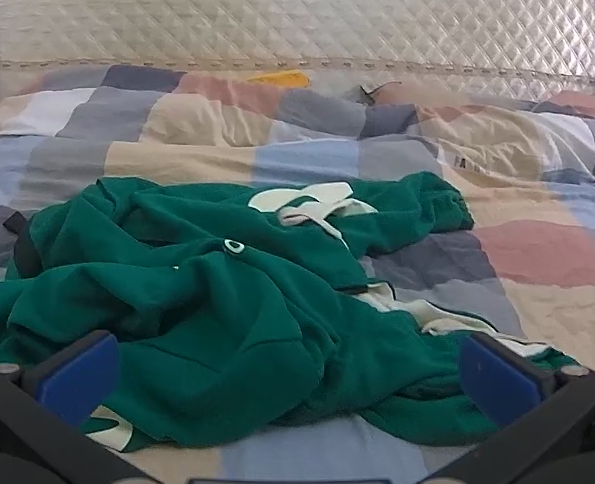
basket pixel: Can't see any basket.
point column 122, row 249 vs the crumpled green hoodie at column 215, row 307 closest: crumpled green hoodie at column 215, row 307
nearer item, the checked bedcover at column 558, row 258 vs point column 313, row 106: checked bedcover at column 558, row 258
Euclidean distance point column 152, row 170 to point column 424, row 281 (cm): 47.0
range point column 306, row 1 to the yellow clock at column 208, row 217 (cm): No yellow clock visible.
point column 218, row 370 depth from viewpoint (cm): 40.5
